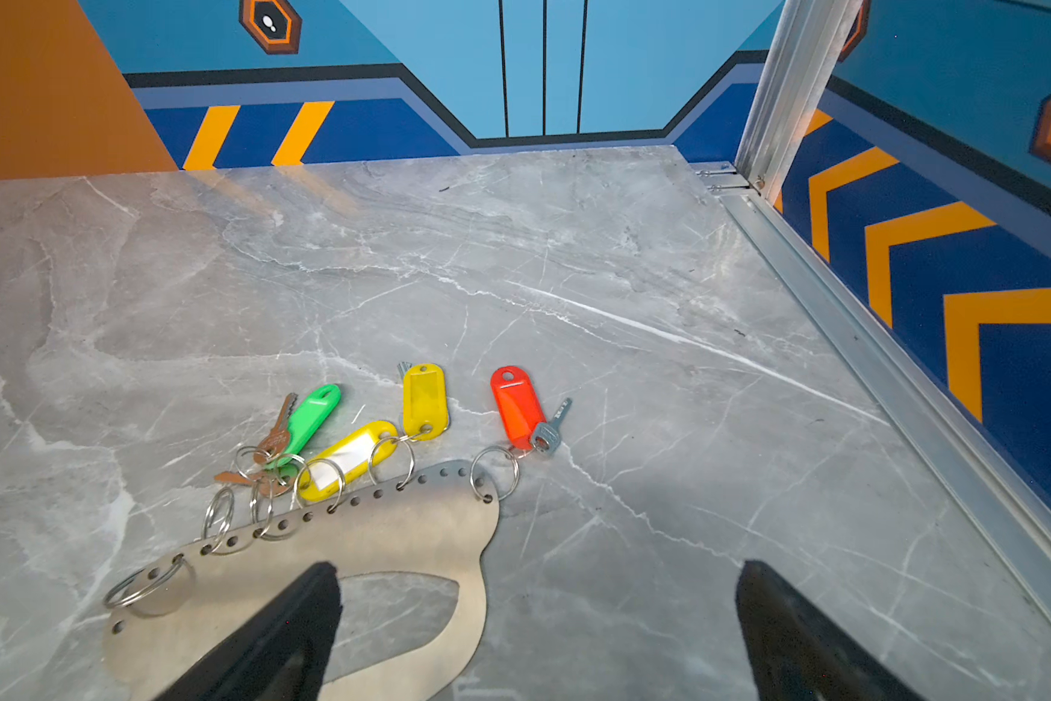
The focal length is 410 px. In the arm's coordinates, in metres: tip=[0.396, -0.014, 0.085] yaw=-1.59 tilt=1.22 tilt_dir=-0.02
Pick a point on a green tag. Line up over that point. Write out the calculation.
Green tag: pixel (311, 416)
Spot straight below the gripper: (534, 646)
Gap right in the image ≈ -0.115 m
Gap up in the image ≈ 0.093 m
Image right, in the arm's axes = (cos(yaw), sin(yaw)) = (cos(-1.59), sin(-1.59)) = (-0.019, -1.000)
Image up, in the arm's axes = (-sin(yaw), cos(yaw)) = (1.000, -0.019)
Move = gap right · image right + gap up · image up = -0.115 · (-0.019, -1.000) + 0.093 · (1.000, -0.019) = (0.095, 0.113) m
New position = tip + move = (0.396, -0.014) + (0.095, 0.113) = (0.491, 0.099) m
Length of the move = √(0.095² + 0.113²) = 0.148 m
Lined up before moving (within 0.02 m)? 0.148 ≥ 0.02, so no
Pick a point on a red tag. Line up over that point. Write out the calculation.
Red tag: pixel (517, 407)
Spot straight below the gripper: (534, 646)
Gap right in the image ≈ -0.009 m
Gap up in the image ≈ 0.096 m
Image right, in the arm's axes = (cos(yaw), sin(yaw)) = (cos(-1.59), sin(-1.59)) = (-0.019, -1.000)
Image up, in the arm's axes = (-sin(yaw), cos(yaw)) = (1.000, -0.019)
Move = gap right · image right + gap up · image up = -0.009 · (-0.019, -1.000) + 0.096 · (1.000, -0.019) = (0.096, 0.007) m
New position = tip + move = (0.396, -0.014) + (0.096, 0.007) = (0.492, -0.007) m
Length of the move = √(0.096² + 0.007²) = 0.096 m
Lined up before moving (within 0.02 m)? 0.096 ≥ 0.02, so no
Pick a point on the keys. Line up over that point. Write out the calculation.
Keys: pixel (552, 431)
Spot straight below the gripper: (534, 646)
Gap right in the image ≈ 0.009 m
Gap up in the image ≈ 0.084 m
Image right, in the arm's axes = (cos(yaw), sin(yaw)) = (cos(-1.59), sin(-1.59)) = (-0.019, -1.000)
Image up, in the arm's axes = (-sin(yaw), cos(yaw)) = (1.000, -0.019)
Move = gap right · image right + gap up · image up = 0.009 · (-0.019, -1.000) + 0.084 · (1.000, -0.019) = (0.084, -0.011) m
New position = tip + move = (0.396, -0.014) + (0.084, -0.011) = (0.480, -0.025) m
Length of the move = √(0.084² + (-0.011)²) = 0.085 m
Lined up before moving (within 0.02 m)? 0.085 ≥ 0.02, so no
